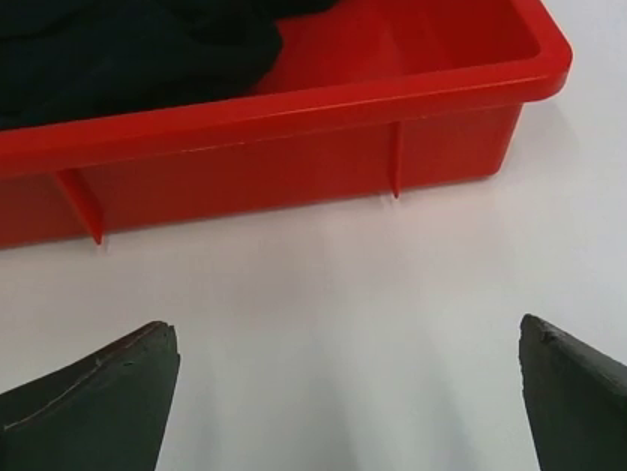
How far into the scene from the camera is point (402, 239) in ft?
0.938

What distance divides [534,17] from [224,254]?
183mm

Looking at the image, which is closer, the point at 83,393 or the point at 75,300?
the point at 83,393

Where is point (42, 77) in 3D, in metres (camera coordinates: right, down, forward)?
(-0.147, -0.086, 0.328)

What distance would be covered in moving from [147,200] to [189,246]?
30mm

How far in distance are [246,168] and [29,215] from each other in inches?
3.93

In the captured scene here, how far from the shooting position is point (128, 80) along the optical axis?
293 mm

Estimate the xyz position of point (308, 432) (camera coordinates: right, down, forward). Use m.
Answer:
(-0.002, 0.078, 0.230)

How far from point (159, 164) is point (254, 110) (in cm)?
5.3

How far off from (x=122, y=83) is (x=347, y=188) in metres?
0.121

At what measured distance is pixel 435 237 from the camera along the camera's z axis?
28.5 centimetres

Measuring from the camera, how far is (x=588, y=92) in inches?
13.71

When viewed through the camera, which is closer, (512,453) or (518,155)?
(512,453)

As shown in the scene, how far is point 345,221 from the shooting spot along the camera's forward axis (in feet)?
0.969

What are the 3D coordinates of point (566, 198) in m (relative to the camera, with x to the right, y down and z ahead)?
(0.130, -0.019, 0.296)

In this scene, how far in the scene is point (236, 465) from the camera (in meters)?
0.224

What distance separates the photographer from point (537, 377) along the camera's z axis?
12.9 centimetres

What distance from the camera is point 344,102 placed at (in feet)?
0.764

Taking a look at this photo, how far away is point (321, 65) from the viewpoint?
37.0 cm

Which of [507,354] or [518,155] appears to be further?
[518,155]

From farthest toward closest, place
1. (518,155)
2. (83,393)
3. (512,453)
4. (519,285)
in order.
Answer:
(518,155), (519,285), (512,453), (83,393)

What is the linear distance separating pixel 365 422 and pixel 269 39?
8.21 inches

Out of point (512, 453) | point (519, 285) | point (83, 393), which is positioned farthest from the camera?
point (519, 285)
